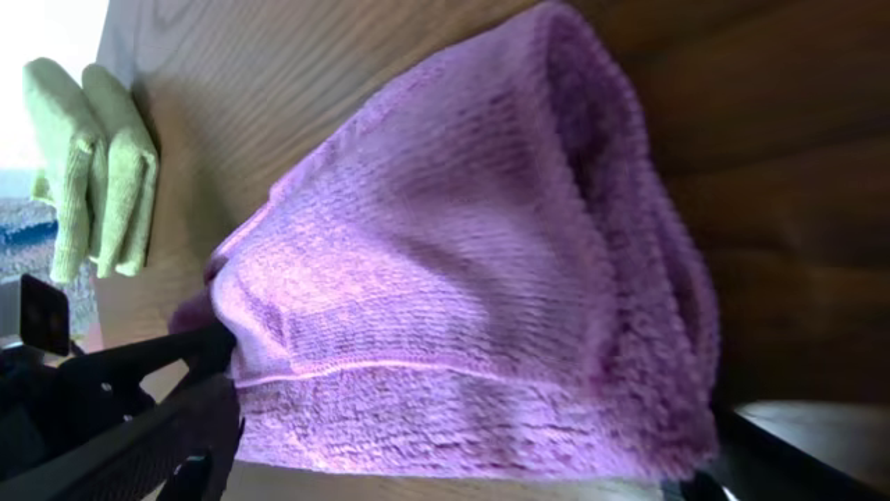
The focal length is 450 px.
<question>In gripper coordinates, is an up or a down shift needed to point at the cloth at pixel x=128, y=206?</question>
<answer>For pointing at the cloth at pixel x=128, y=206, the required vertical shift in the gripper's own frame is down.</answer>
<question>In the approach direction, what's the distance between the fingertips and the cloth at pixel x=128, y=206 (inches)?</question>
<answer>In the pointing direction, the distance still to close between the jaws and the cloth at pixel x=128, y=206 is 10.8in.</answer>
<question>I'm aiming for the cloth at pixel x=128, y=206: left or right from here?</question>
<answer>The cloth at pixel x=128, y=206 lies to the gripper's left.</answer>
